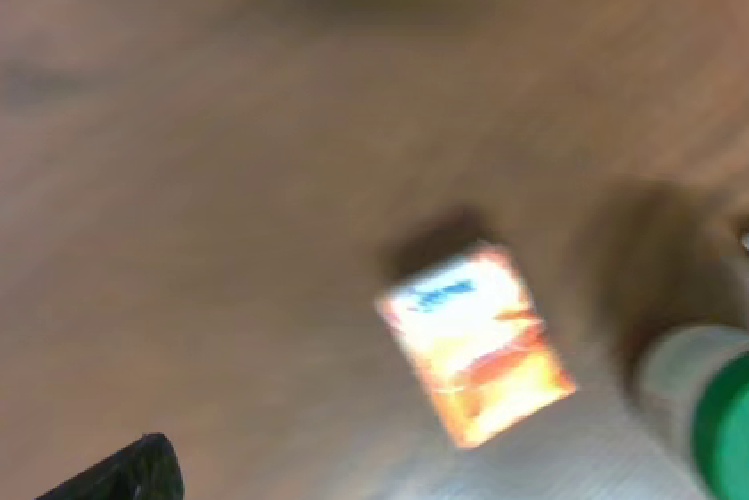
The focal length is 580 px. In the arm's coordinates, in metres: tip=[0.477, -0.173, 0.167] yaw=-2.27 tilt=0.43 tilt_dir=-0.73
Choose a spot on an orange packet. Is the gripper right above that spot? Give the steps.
Orange packet: at (465, 322)
Spot straight below the gripper: (453, 344)
Gap right in the image ~ 0.005 m
Gap up in the image ~ 0.009 m
Image right, in the arm's axes = (cos(yaw), sin(yaw)) = (cos(-2.27), sin(-2.27)) = (-0.644, -0.765)
Image up, in the arm's axes = (-sin(yaw), cos(yaw)) = (0.765, -0.644)
Move = gap right * image right + gap up * image up = 0.005 * (-0.644, -0.765) + 0.009 * (0.765, -0.644) = (0.004, -0.010) m
New position = tip + move = (0.477, -0.173) + (0.004, -0.010) = (0.481, -0.183) m
Length of the move = sqrt(0.004**2 + (-0.010)**2) = 0.011 m
Lined up (within 0.02 m)? 0.011 < 0.02, so yes
